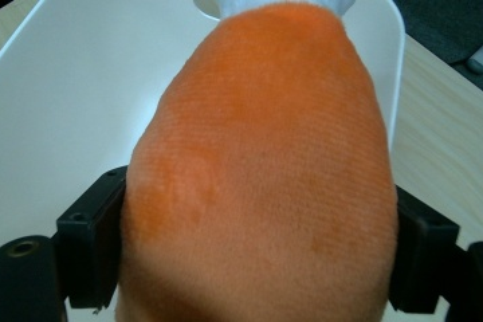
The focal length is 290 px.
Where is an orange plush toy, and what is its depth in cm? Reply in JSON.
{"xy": [262, 181], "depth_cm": 6.5}
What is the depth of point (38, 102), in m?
0.20
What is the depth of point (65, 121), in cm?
22.5
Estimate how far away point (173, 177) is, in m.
0.07
